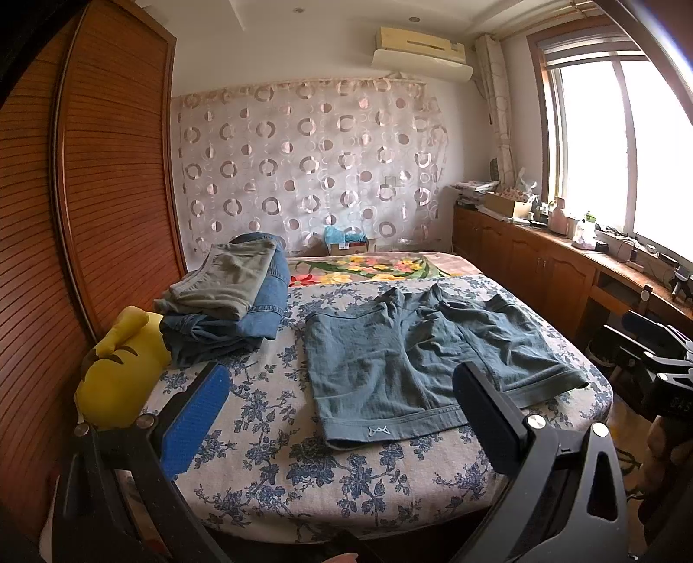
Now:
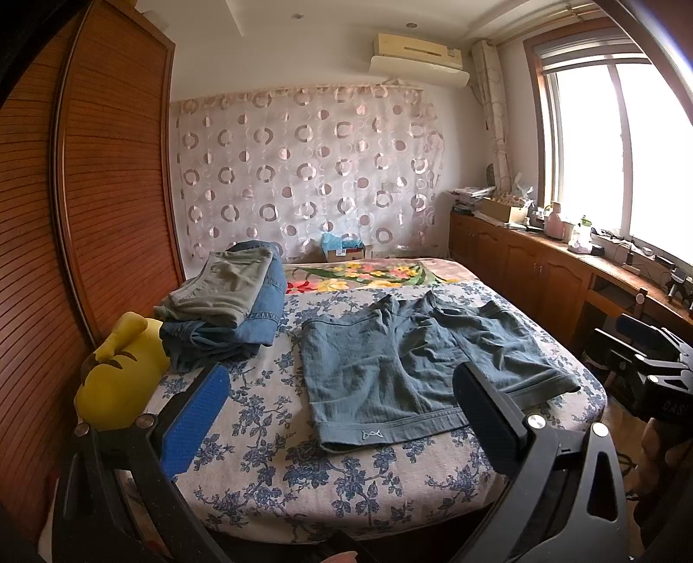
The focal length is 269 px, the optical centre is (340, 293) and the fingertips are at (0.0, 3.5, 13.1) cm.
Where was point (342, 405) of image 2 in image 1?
[347, 400]
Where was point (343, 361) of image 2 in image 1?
[348, 355]
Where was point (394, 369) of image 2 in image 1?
[400, 363]
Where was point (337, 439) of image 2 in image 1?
[343, 436]
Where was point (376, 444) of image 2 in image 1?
[382, 440]
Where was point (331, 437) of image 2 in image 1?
[337, 434]
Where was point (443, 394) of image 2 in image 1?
[450, 389]
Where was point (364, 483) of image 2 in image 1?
[371, 481]
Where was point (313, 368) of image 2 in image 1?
[317, 362]
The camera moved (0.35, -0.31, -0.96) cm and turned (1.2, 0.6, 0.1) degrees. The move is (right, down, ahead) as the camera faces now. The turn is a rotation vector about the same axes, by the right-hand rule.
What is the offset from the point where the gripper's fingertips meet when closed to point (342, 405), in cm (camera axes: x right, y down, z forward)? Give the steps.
In image 1: (347, 400)
Lens distortion: small
Without the rotation = (347, 400) rotated by (-1.2, -0.6, -0.1) degrees = (344, 407)
Shift in x = 344 - 342 = 2 px, too small to triangulate
Depth by eye ≈ 29.5 cm
Right of the camera ≈ 0.3 cm
Down from the camera ≈ 13.1 cm
Offset = (right, down, depth) - fingertips = (0.3, 13.1, 29.5) - (0.0, 3.5, 13.1) = (0.3, 9.6, 16.4) cm
Would the fingertips close on that exact spot? no
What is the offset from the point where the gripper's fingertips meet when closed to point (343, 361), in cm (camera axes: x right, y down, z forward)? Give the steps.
In image 1: (348, 355)
Lens distortion: small
Without the rotation = (348, 355) rotated by (-1.2, -0.6, -0.1) degrees = (345, 361)
Shift in x = 345 - 343 = 2 px, too small to triangulate
Depth by eye ≈ 38.6 cm
Right of the camera ≈ 0.5 cm
Down from the camera ≈ 10.0 cm
Offset = (right, down, depth) - fingertips = (0.5, 10.0, 38.6) - (0.0, 3.5, 13.1) = (0.5, 6.5, 25.5) cm
Would the fingertips close on that exact spot? no
